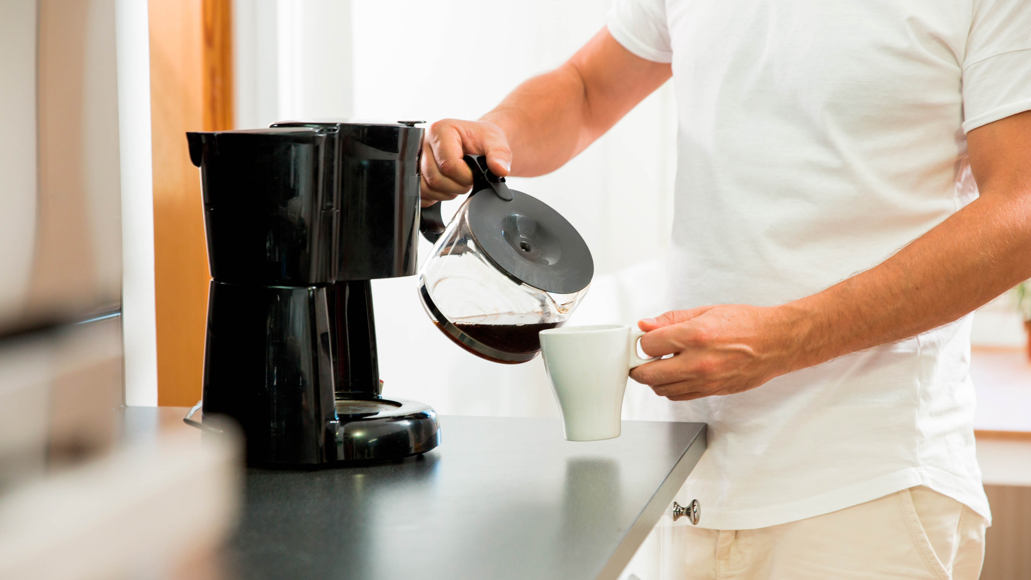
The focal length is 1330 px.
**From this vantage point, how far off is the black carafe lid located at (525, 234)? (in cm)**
roughly 121.1 centimetres

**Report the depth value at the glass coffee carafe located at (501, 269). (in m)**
roughly 1.143 metres

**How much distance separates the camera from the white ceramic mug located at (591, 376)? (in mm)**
roughly 1180 millimetres

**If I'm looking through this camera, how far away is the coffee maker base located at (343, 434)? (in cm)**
roughly 118.2 centimetres

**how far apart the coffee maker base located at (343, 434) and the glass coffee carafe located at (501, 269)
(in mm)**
roughly 207 millimetres

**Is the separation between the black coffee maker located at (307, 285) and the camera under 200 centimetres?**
yes

